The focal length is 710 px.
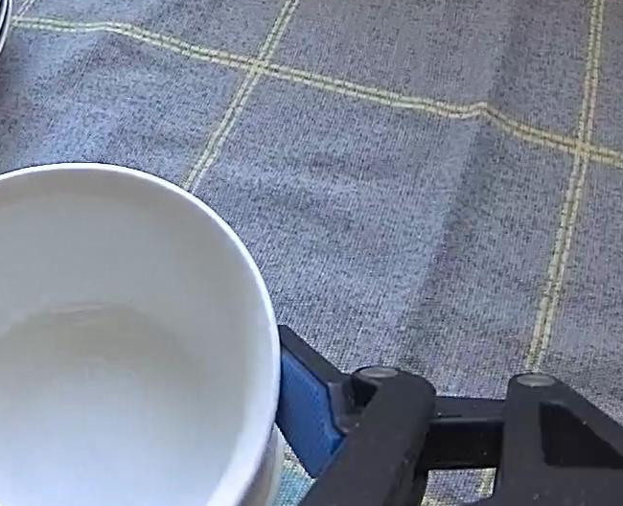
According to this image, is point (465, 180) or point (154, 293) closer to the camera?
point (154, 293)

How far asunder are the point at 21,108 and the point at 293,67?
0.429 ft

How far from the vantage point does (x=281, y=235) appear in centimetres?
27.8

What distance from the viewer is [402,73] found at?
31.2 centimetres

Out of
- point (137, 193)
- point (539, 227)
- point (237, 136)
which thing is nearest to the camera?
point (137, 193)

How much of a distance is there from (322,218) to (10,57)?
19.2 centimetres

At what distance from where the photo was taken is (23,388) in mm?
151

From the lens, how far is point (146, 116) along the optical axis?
0.309 metres

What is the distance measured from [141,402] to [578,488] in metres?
0.101

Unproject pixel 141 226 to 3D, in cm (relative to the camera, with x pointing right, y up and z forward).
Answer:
(-3.4, 0.5, 14.1)

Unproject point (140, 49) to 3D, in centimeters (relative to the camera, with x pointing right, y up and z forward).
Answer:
(-8.1, 9.8, 32.7)

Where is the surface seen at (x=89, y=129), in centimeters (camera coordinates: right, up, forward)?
(-10.0, 5.6, 30.9)

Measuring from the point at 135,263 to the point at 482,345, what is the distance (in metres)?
0.149

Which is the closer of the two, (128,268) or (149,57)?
(128,268)

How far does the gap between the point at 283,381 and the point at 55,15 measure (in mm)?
304

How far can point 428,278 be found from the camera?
0.263 metres

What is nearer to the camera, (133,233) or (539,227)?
(133,233)

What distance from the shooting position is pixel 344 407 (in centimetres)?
10.3

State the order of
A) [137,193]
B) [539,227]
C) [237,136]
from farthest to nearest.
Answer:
1. [237,136]
2. [539,227]
3. [137,193]

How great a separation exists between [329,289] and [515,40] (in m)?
0.147

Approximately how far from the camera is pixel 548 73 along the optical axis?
0.307m

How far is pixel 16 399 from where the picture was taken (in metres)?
0.150

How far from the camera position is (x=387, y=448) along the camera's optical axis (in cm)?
7.8
